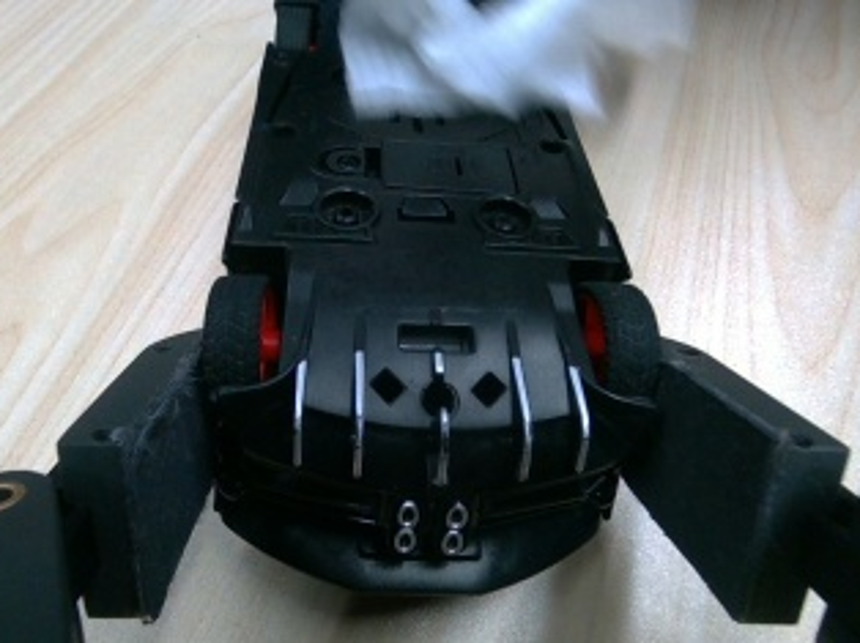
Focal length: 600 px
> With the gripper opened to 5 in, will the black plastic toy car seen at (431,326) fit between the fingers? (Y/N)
Y
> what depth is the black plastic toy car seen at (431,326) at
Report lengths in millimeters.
I'd say 79 mm.
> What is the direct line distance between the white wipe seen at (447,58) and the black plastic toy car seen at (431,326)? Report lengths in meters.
I get 0.057 m.
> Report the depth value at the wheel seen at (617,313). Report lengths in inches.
That's 3.2 in.
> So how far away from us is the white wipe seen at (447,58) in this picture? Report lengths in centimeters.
It's roughly 10.7 cm from the lens.
